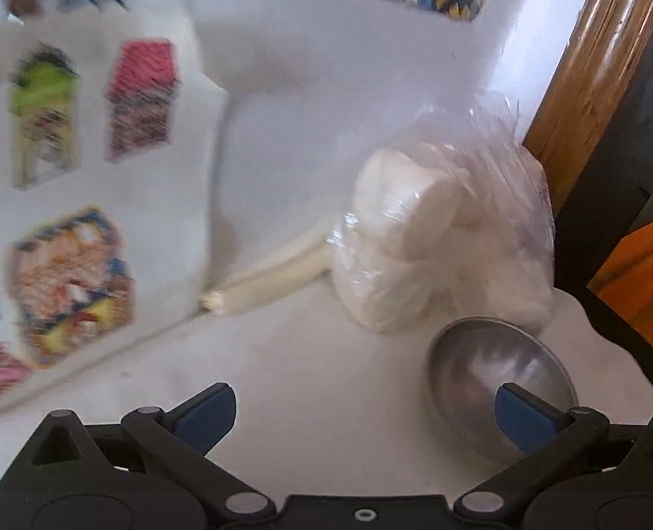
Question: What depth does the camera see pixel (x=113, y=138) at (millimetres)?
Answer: 175 mm

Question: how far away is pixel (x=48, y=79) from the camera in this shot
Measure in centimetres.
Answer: 12.9 cm

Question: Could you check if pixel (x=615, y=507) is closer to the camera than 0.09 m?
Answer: yep

